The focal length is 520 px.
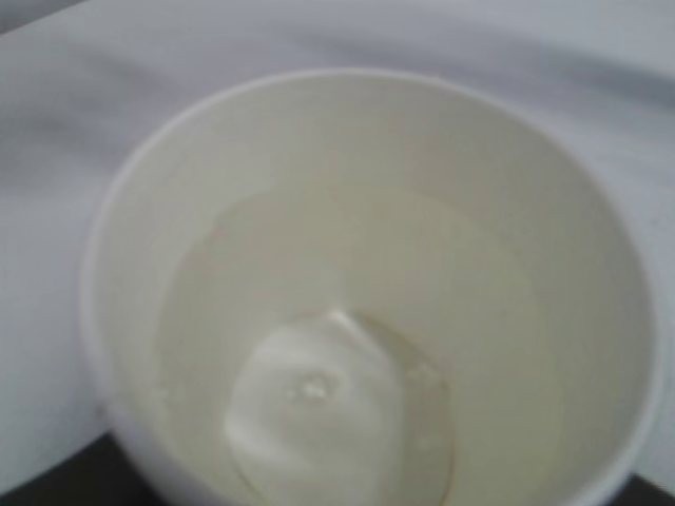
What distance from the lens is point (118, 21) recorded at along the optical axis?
0.395 metres

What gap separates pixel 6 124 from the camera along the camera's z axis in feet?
0.952

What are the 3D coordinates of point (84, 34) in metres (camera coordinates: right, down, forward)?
(-0.181, -0.145, 0.376)

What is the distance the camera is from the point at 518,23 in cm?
43.7

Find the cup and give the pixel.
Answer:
(368, 210)

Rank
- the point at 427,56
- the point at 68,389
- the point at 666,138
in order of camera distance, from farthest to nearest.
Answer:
the point at 427,56 > the point at 666,138 > the point at 68,389

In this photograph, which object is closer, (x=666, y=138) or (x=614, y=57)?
(x=666, y=138)

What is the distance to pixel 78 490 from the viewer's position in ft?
0.218

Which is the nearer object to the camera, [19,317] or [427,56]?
[19,317]

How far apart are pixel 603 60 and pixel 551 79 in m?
0.060

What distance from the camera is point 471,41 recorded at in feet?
1.341

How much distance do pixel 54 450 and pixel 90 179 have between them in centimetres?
14.0

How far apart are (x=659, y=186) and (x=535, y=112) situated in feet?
0.287

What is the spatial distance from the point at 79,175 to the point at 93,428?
0.141m

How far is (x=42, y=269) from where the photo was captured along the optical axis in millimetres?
217

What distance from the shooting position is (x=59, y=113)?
0.990 feet

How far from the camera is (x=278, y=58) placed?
36.8cm

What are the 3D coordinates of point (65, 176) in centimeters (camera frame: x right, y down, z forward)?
(-13.5, -3.0, 26.1)
